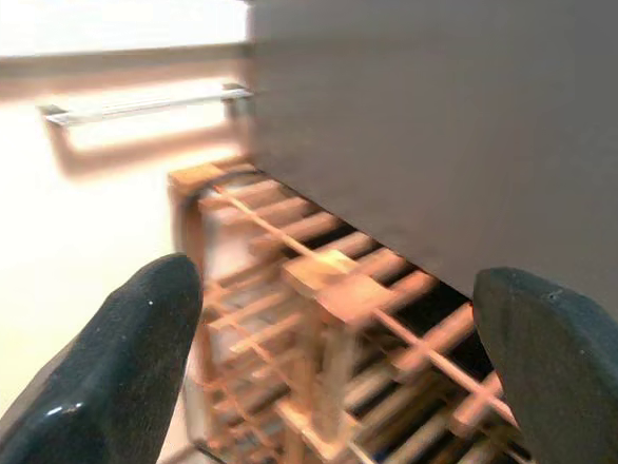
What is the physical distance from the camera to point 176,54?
0.421m

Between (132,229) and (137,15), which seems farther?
(132,229)

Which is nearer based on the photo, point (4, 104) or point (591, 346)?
point (591, 346)

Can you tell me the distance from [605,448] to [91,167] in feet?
1.472

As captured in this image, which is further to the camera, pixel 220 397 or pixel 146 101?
pixel 220 397

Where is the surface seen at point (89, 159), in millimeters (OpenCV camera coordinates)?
(-213, -70, 412)

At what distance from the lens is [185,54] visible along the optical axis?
1.398 ft

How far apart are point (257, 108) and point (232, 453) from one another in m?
0.608

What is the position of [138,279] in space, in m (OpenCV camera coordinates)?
(-0.032, 0.009, 0.080)

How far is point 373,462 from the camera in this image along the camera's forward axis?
39.8 centimetres

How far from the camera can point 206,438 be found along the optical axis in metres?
0.759

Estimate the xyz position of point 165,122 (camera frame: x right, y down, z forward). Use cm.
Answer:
(-15.1, -11.3, 44.6)

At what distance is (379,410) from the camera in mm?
437

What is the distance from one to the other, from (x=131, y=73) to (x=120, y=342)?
402mm

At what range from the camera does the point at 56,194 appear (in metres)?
0.407

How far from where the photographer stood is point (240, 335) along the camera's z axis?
2.144 feet

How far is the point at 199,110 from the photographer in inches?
18.30

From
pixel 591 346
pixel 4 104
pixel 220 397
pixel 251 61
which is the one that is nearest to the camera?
pixel 591 346

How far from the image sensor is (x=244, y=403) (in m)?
0.676

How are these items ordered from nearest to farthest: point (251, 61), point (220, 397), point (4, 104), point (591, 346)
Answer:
point (591, 346)
point (4, 104)
point (251, 61)
point (220, 397)

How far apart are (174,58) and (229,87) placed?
0.234 feet

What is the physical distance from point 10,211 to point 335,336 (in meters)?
0.317

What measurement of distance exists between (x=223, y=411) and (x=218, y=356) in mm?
111
